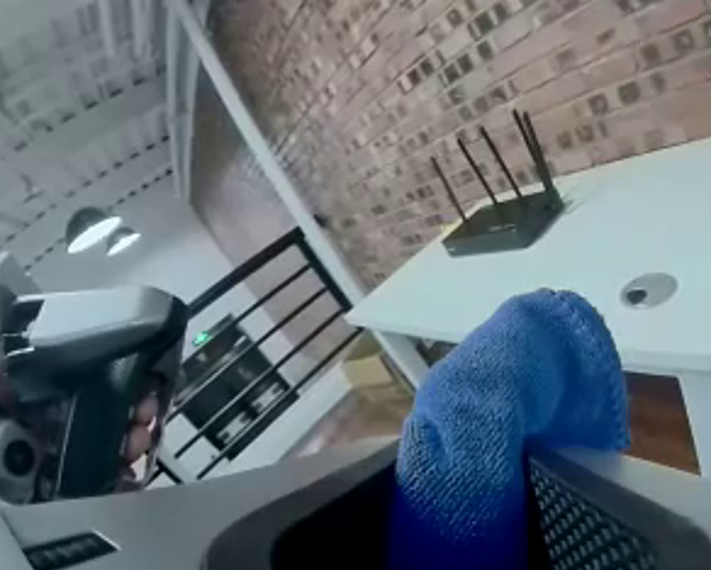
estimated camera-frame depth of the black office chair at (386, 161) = not found
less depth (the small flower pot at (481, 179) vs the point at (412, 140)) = small flower pot not found
